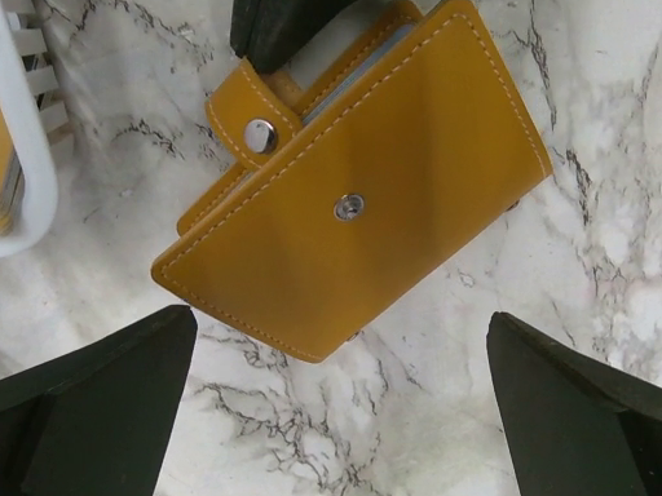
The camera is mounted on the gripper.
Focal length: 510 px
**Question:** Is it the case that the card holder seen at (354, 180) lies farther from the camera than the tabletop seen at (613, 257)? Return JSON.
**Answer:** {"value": false}

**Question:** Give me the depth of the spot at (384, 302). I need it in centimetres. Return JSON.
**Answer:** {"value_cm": 16.5}

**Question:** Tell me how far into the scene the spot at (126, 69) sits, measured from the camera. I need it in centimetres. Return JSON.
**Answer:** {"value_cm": 15.5}

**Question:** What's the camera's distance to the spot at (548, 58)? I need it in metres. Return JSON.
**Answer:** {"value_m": 0.160}

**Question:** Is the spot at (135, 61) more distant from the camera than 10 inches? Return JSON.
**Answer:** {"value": false}

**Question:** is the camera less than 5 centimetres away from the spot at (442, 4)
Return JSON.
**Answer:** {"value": false}

